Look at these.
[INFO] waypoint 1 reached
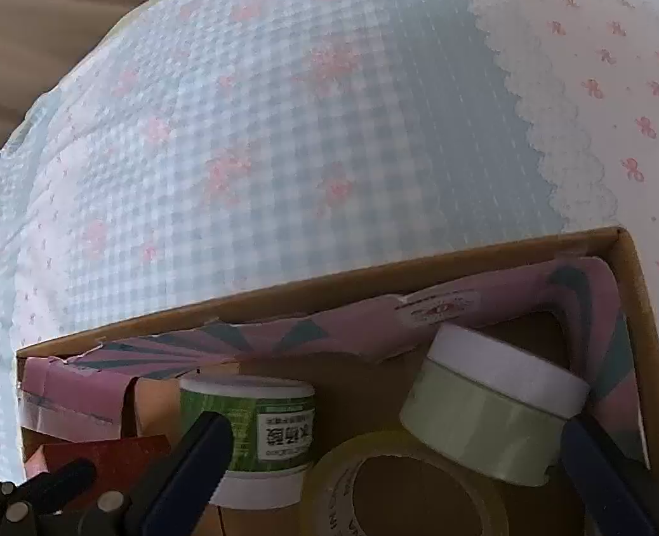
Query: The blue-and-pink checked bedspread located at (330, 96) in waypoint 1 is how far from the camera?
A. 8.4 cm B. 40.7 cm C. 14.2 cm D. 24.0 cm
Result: D
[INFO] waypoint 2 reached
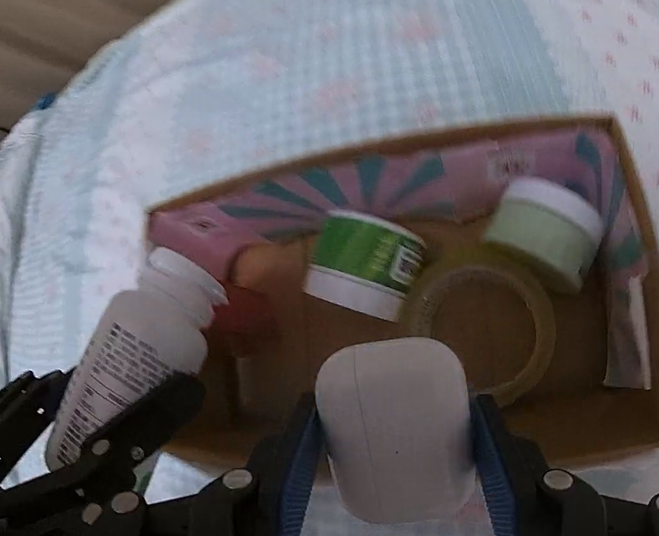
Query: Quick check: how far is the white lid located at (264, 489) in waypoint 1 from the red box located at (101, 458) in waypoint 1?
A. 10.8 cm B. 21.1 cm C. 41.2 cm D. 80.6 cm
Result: A
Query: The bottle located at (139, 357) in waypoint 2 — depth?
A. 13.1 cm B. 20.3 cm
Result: A
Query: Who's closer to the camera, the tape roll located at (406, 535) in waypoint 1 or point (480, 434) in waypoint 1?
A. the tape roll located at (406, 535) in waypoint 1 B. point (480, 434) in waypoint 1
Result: B
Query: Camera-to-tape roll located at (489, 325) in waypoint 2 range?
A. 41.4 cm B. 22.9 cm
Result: B
